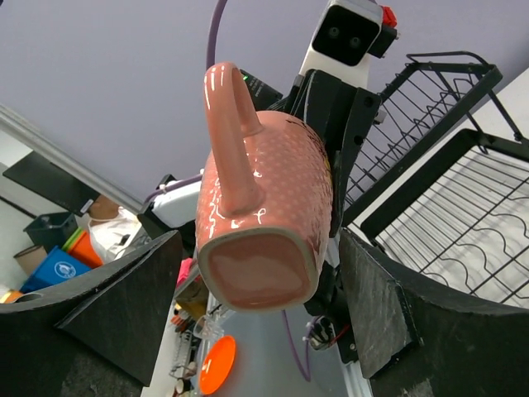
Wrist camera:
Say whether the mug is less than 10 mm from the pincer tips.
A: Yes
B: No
B
